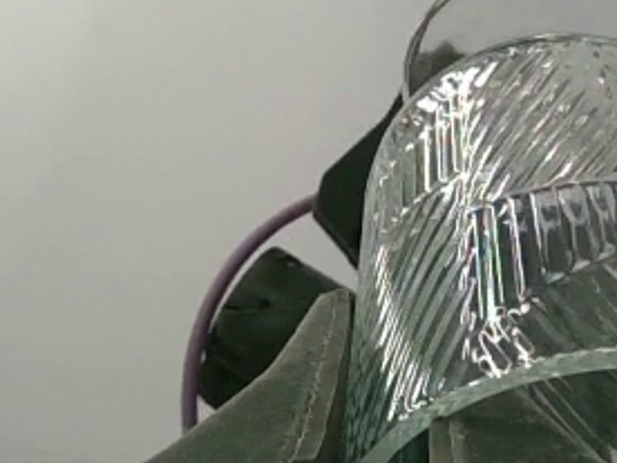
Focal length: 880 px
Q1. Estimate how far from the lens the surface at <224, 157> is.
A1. Around 75.7 centimeters.

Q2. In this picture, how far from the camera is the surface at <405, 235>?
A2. Somewhere near 12.1 centimeters.

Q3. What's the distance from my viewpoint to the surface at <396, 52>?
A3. Estimated at 71.6 centimeters.

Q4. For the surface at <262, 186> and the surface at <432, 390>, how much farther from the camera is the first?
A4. 65.2 centimeters farther.

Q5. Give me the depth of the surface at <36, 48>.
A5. Somewhere near 79.9 centimeters.

